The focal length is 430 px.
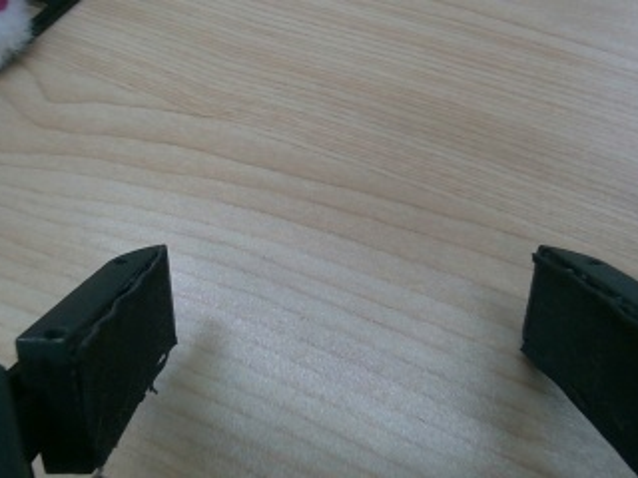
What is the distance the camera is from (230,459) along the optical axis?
9.3 centimetres

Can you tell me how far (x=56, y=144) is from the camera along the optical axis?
0.139 meters

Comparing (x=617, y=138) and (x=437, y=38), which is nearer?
(x=617, y=138)

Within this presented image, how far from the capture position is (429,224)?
0.120 meters

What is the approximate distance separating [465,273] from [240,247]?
0.197 ft

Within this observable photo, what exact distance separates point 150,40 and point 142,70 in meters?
0.017

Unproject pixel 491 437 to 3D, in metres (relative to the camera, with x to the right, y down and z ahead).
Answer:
(0.037, 0.043, 0.094)

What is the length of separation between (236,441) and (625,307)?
0.079 m

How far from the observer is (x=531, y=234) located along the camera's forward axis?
11.7cm

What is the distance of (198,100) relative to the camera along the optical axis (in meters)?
0.146

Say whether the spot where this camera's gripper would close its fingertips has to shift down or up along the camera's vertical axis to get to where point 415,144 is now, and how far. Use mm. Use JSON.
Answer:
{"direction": "up", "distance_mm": 36}

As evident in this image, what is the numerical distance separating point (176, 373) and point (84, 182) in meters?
0.069

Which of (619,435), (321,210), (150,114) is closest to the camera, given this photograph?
(619,435)

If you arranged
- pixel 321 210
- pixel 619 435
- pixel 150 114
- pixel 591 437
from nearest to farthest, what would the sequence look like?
pixel 619 435 → pixel 591 437 → pixel 321 210 → pixel 150 114

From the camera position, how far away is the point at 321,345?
0.105 m

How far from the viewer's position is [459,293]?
0.360 feet

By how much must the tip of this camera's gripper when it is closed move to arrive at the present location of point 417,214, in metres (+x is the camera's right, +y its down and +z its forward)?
(0.020, -0.013, 0.009)

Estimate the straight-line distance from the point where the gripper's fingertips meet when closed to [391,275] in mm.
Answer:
12

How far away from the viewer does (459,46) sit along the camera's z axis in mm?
154

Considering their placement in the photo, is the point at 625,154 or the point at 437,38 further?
the point at 437,38

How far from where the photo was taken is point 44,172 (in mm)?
134

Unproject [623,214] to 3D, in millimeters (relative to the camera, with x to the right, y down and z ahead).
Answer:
(83, -7, 119)

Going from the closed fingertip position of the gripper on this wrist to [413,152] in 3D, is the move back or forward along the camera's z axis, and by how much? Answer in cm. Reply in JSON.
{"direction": "forward", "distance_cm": 1.9}

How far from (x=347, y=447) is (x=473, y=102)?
110mm

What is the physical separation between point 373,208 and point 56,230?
0.091 metres

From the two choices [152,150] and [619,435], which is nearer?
[619,435]

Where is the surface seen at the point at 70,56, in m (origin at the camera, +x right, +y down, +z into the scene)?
(-0.093, -0.068, 0.160)
